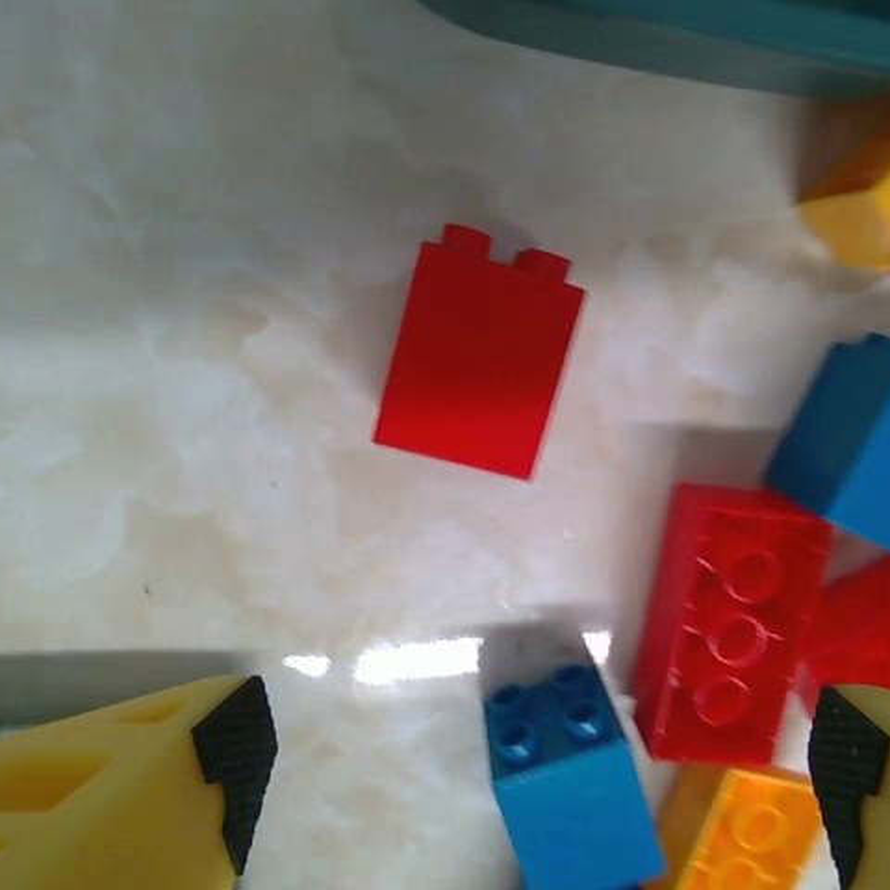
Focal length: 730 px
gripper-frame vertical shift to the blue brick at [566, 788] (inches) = 2.5 down
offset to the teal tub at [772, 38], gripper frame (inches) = 1.2 to the right / 3.1 up / 1.6 forward
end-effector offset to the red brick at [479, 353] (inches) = 0.5 to the left / 1.1 up / 2.4 forward
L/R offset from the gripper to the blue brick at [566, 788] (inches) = 0.2 to the right
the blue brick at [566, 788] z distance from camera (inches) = 6.3
